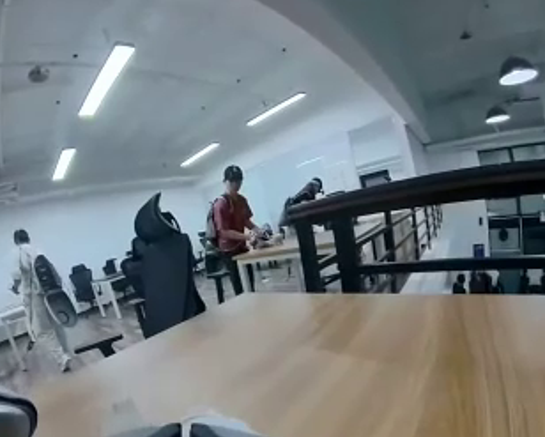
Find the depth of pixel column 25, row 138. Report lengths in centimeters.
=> Looks like 335.7 centimeters.
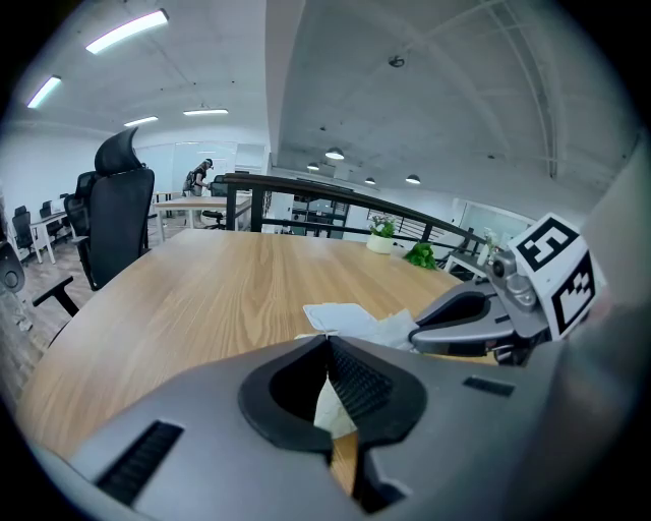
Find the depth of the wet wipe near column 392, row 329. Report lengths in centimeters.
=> Looks like 16.2 centimeters.
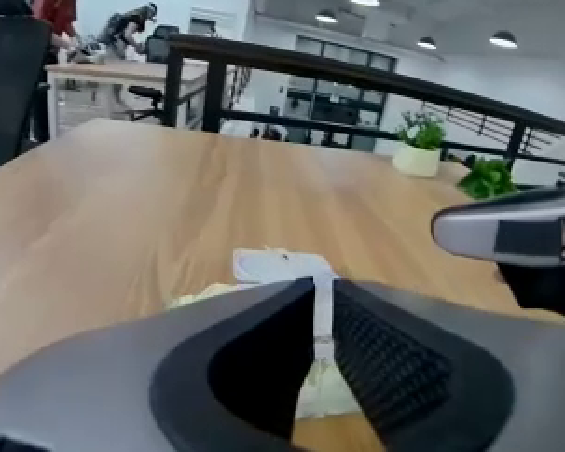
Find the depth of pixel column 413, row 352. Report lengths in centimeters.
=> Looks like 6.9 centimeters.
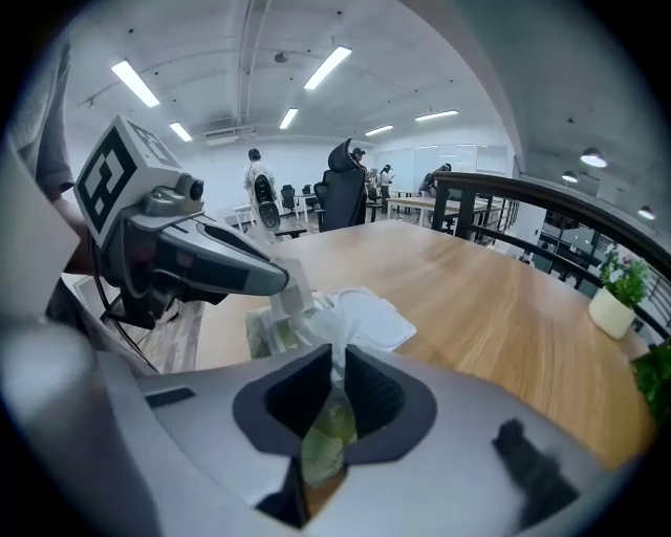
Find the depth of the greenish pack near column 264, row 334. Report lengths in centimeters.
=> Looks like 12.9 centimeters.
